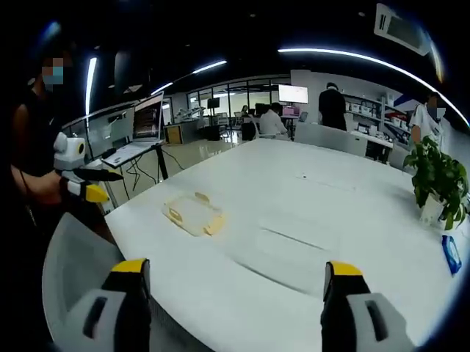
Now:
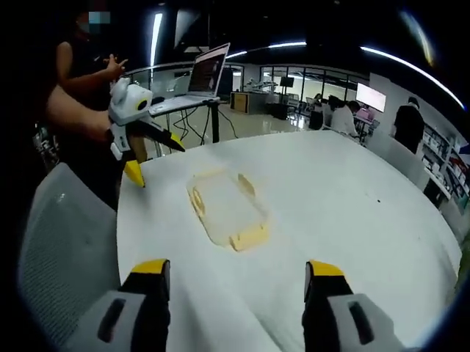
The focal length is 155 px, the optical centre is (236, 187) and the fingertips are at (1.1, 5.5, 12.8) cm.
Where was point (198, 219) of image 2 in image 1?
[179, 227]
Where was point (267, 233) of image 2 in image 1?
[225, 219]
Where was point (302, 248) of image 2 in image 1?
[253, 220]
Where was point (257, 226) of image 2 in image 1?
[217, 216]
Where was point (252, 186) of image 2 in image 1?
[206, 196]
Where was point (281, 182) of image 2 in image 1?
[226, 188]
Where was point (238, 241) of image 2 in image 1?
[209, 229]
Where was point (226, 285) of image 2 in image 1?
[208, 256]
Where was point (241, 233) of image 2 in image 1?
[209, 224]
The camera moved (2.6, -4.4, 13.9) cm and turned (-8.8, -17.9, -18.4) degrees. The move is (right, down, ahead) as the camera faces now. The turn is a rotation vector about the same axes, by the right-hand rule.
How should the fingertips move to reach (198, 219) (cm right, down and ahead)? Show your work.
In image 1: (179, 227)
Lens distortion: small
With the camera's turn undone = (179, 227) rotated by (8.8, 17.9, 18.4) degrees = (225, 190)
Disparity in y = 190 - 219 = -29 px
Pixels from centre = 190 - 187 = 3 px
Depth = (focal length · move down - pixels from centre · move ahead) / disparity = (155 · (-4.4) - 3 · 13.9) / (-29) = (-682 - 41.7) / (-29) = -723.7 / (-29) = 25.0 cm
Right of the camera ≈ -6.3 cm
Down from the camera ≈ 5.4 cm
From the fingertips = (right, down, depth) - fingertips = (-6.3, 5.4, 25.0) - (1.1, 5.5, 12.8) = (-7.4, -0.1, 12.2) cm
If I closed now, would that point be between the fingertips? no
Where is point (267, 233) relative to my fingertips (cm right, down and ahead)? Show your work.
In image 1: (225, 219)
Lens distortion: small
With the camera's turn undone = (225, 219) rotated by (8.8, 17.9, 18.4) degrees = (267, 198)
Disparity in y = 198 - 233 = -35 px
Pixels from centre = 198 - 187 = 11 px
Depth = (focal length · move down - pixels from centre · move ahead) / disparity = (155 · (-4.4) - 11 · 13.9) / (-35) = (-682 - 152.9) / (-35) = -834.9 / (-35) = 23.9 cm
Right of the camera ≈ 5.1 cm
Down from the camera ≈ 7.5 cm
From the fingertips = (right, down, depth) - fingertips = (5.1, 7.5, 23.9) - (1.1, 5.5, 12.8) = (4.0, 2.0, 11.1) cm
If I closed now, would that point be between the fingertips? no
